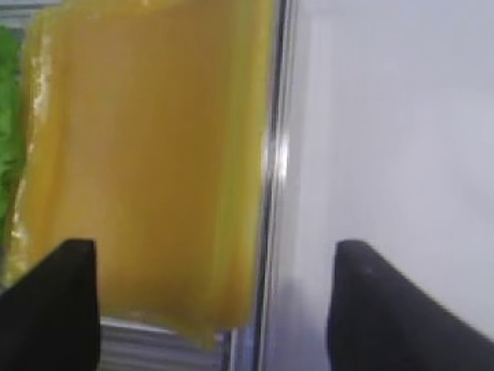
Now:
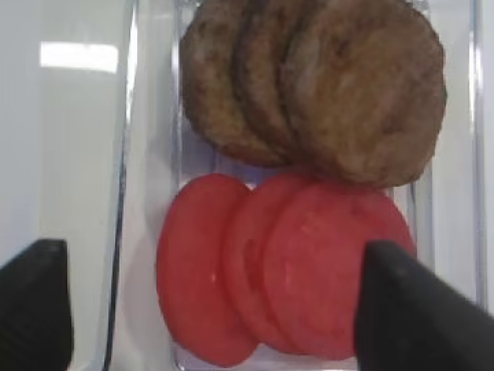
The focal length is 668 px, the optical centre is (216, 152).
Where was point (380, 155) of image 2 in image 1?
out of view
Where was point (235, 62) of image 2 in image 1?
out of view
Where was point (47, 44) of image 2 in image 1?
out of view
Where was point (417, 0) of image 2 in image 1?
out of view
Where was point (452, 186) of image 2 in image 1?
out of view
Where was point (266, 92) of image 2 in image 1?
out of view
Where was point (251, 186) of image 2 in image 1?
out of view
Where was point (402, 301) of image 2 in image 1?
on the gripper
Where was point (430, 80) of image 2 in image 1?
out of view
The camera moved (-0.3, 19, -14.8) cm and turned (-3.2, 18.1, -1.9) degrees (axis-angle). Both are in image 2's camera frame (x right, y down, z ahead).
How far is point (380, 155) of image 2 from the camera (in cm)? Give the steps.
Same point in image 1: out of view, so can't triangulate
Estimated depth ≈ 29.6 cm
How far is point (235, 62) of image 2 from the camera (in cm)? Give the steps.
Same point in image 1: out of view, so can't triangulate
Estimated depth ≈ 28.6 cm
